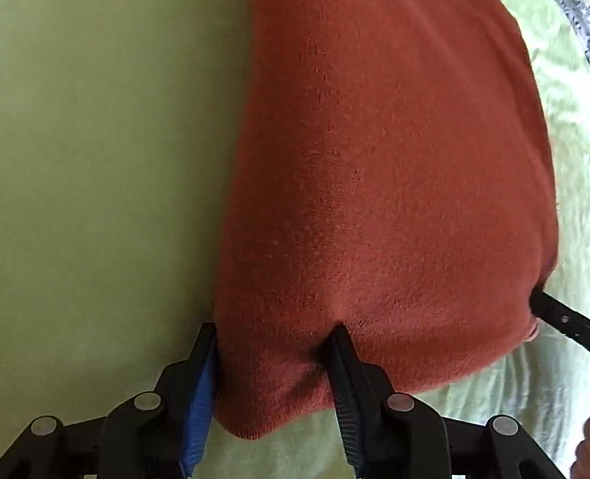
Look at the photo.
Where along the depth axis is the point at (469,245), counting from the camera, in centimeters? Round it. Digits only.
16

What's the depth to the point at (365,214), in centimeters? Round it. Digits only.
13

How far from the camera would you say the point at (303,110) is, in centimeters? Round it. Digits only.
12

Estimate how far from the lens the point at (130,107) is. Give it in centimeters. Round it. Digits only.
12

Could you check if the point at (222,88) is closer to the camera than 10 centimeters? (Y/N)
N

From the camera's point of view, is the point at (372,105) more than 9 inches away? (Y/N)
N

